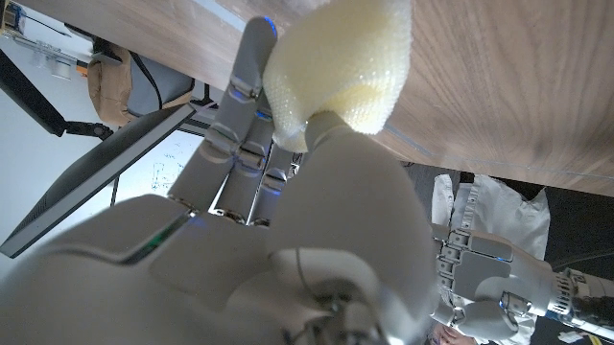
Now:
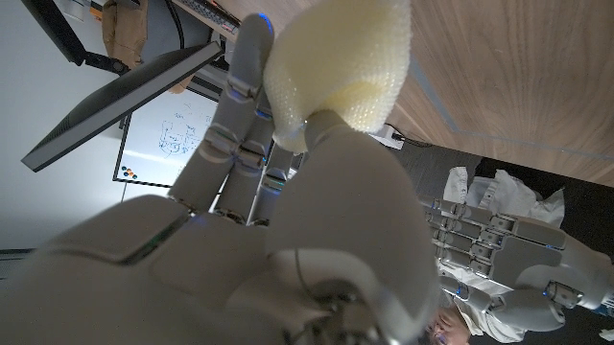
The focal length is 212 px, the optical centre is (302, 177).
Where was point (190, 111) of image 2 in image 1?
[180, 150]
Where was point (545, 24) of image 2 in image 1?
[466, 91]
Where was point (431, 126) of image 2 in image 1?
[406, 151]
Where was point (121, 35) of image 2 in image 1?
[107, 90]
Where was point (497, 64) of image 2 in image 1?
[441, 114]
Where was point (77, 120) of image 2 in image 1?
[55, 199]
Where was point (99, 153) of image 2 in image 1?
[91, 203]
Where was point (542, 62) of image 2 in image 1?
[477, 113]
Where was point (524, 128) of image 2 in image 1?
[487, 153]
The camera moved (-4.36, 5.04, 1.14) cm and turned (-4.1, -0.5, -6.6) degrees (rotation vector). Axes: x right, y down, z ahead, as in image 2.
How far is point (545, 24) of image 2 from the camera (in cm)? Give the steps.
In image 1: (466, 91)
Lens distortion: small, but non-square pixels can throw off triangulation
Depth: about 18.1 cm
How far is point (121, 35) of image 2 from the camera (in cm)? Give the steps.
In image 1: (107, 90)
Lens distortion: small, but non-square pixels can throw off triangulation
Depth: about 117.9 cm
